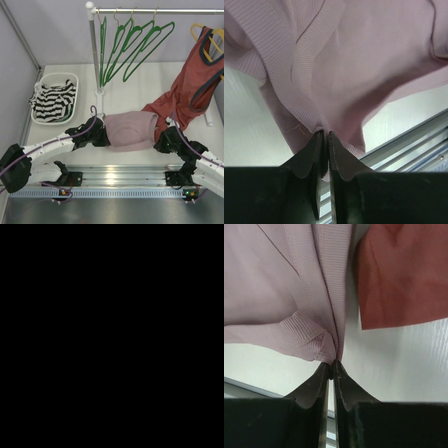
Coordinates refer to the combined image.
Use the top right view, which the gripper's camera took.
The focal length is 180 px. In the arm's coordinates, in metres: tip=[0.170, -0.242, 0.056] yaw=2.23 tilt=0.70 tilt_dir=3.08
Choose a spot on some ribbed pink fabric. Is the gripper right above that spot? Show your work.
Ribbed pink fabric: pixel (358, 60)
Spot straight below the gripper: (303, 117)
Error right in the image ≈ 0.057 m
Error up in the image ≈ 0.054 m
Image right, in the arm's axes = (cos(yaw), sin(yaw)) = (cos(2.23), sin(2.23)) = (-0.612, 0.790)
Image up, in the arm's axes = (-sin(yaw), cos(yaw)) = (-0.790, -0.612)
Move = error right × image right + error up × image up = 0.057 × (-0.612, 0.790) + 0.054 × (-0.790, -0.612) = (-0.078, 0.012) m
New position = tip + move = (0.170, -0.242) + (-0.078, 0.012) = (0.092, -0.230) m
Distance to move = √((-0.078)² + 0.012²) = 0.079 m
Lined up (within 0.02 m)? 0.079 ≥ 0.02, so no
